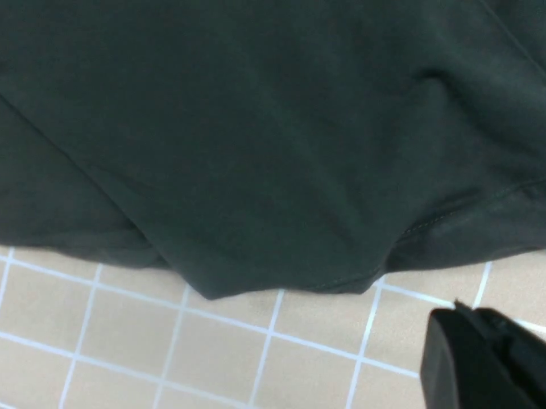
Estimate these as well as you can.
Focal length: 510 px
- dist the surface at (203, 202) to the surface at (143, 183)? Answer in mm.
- Approximately 34 mm
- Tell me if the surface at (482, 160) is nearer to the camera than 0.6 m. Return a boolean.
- True
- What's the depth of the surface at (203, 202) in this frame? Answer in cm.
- Approximately 25.7 cm
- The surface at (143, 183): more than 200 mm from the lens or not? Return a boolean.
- True
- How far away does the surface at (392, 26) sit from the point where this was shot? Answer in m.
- Approximately 0.250 m
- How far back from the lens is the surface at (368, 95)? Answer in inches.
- Approximately 10.0 in
